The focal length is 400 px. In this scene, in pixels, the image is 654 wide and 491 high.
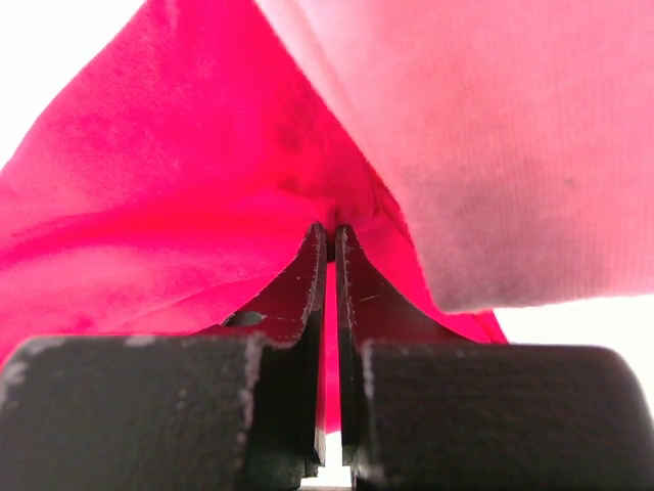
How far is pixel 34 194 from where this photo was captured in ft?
0.58

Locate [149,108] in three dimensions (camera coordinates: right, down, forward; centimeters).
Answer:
(-7.2, -5.5, 15.7)

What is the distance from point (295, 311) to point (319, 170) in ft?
0.30

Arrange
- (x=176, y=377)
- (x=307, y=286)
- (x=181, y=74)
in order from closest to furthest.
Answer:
(x=176, y=377), (x=307, y=286), (x=181, y=74)

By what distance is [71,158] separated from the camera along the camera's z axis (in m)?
0.17

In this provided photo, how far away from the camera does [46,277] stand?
0.20 metres

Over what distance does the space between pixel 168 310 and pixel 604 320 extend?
0.19 m

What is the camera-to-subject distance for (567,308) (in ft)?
0.51

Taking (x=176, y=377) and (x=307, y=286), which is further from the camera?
(x=307, y=286)

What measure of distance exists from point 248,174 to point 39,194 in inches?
3.85

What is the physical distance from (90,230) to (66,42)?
0.09 meters

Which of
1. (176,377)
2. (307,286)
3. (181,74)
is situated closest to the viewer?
(176,377)

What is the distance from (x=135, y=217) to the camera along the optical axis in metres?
0.18

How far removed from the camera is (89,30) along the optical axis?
7.15 inches

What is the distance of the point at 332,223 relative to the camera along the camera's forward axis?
0.536ft

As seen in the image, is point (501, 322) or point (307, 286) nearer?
point (307, 286)

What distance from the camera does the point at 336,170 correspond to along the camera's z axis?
0.530 ft

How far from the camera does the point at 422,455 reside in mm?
30

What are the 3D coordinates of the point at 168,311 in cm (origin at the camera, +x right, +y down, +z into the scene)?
(-8.0, 3.1, 19.4)

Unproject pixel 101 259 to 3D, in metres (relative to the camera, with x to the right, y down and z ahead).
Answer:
(-0.109, 0.005, 0.188)

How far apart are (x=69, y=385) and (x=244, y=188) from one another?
138 mm

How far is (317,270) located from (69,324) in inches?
6.57

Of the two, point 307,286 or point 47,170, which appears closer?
point 307,286
